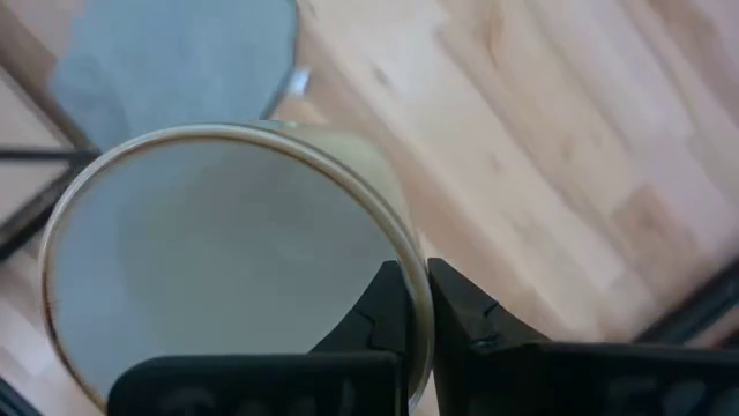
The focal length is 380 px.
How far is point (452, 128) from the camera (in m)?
0.313
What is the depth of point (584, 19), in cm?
30.4
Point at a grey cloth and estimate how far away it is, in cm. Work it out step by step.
Pixel: (173, 62)
Edge pixels: (52, 75), (288, 75)
Size in pixels = 288 - 52 = 236 px
Physical size ≈ 17.8 cm
Distance from the camera = focal length × physical size / size in pixels = 380 × 17.8 / 236 = 28.7 cm
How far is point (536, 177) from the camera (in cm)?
31.8
